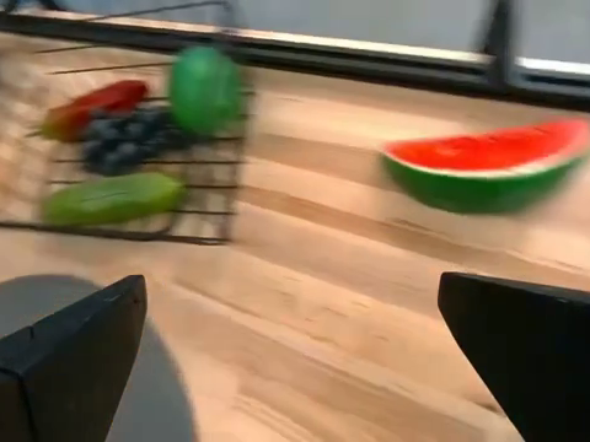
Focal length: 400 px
If the cucumber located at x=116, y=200 were pushed directly away from the centre of the photo, which way would it move in the image, right or left?
=> Left.
Does a leftward nudge carry the cucumber toward the centre or away from the centre of the image?
=> Away from the centre.
